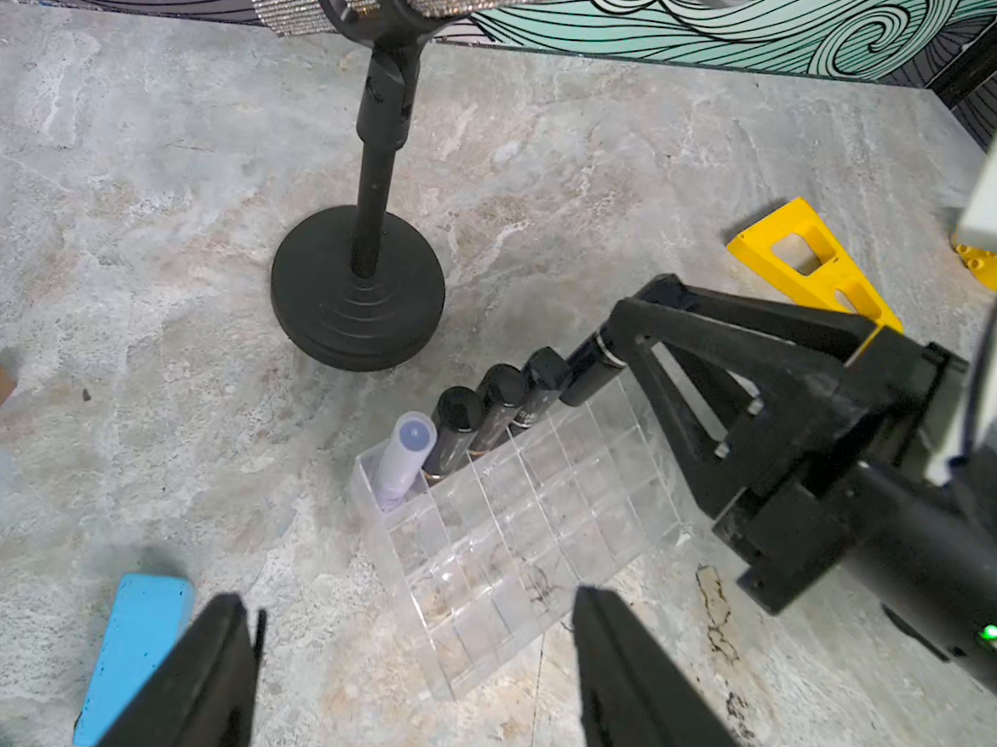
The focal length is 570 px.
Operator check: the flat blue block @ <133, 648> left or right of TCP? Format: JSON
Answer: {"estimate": "left"}
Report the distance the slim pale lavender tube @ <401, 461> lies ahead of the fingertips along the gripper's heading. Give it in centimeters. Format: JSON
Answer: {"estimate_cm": 13.7}
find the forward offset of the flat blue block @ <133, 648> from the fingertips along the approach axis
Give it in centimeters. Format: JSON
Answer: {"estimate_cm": 8.4}
